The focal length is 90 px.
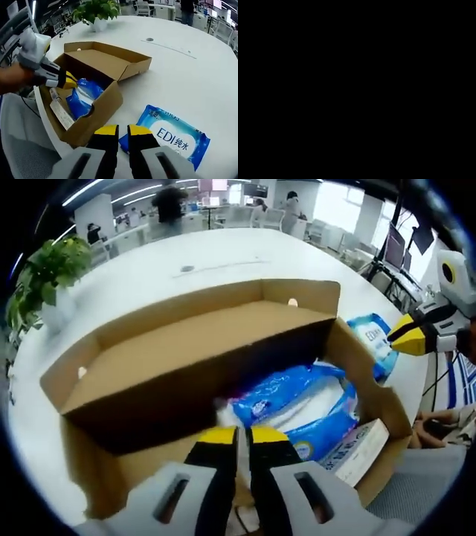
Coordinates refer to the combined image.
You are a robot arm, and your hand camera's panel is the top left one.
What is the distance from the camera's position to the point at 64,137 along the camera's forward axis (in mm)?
126

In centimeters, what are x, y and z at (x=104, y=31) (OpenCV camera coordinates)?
(-11.8, -44.7, 62.0)

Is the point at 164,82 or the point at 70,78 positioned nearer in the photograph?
the point at 70,78

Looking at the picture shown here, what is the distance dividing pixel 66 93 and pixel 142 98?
0.832 feet

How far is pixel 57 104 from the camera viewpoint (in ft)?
0.650

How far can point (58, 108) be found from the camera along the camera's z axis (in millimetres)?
189

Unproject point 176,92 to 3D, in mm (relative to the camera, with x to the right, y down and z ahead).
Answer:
(161, 9, 229)

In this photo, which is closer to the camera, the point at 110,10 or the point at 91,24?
the point at 110,10

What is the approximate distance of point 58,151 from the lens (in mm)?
181

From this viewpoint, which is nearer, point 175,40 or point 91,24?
point 175,40

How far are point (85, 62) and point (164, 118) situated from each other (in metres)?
0.234

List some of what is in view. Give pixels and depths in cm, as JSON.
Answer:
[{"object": "round white table", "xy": [193, 45], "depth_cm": 34.8}, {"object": "brown cardboard shoe box", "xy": [95, 111], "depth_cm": 16.3}]

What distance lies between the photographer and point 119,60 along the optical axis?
313 mm

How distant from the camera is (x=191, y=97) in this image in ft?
0.680

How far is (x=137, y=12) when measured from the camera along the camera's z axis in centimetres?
241.3

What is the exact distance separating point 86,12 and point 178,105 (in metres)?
0.744

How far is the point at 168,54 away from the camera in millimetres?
326

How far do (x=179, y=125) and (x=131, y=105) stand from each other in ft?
0.419
